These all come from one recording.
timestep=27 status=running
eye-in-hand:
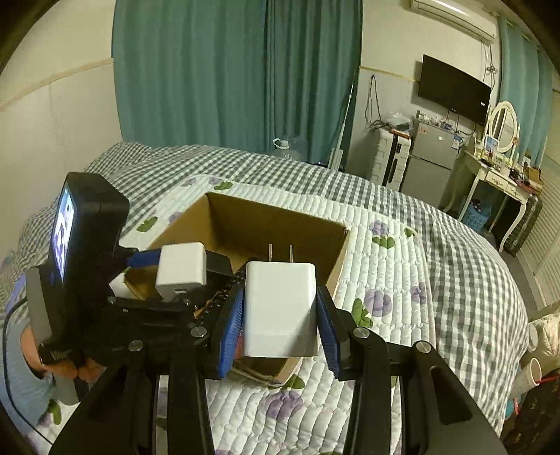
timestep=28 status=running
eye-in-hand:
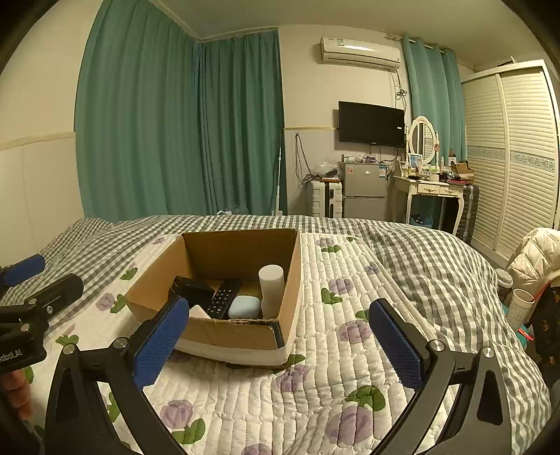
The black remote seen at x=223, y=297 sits 34.6 centimetres from the camera.
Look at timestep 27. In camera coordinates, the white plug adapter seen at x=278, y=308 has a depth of 10.2 centimetres.
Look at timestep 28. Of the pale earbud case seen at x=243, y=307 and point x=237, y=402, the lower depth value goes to point x=237, y=402.
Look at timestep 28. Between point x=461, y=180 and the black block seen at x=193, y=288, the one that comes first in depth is the black block seen at x=193, y=288.
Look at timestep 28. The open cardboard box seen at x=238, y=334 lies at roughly 20.3 centimetres from the camera.
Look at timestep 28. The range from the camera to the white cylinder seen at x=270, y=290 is 27.2 centimetres.
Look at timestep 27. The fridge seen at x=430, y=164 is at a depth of 135.1 centimetres.
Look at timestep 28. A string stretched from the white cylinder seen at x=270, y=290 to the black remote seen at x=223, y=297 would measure 11.6 centimetres.
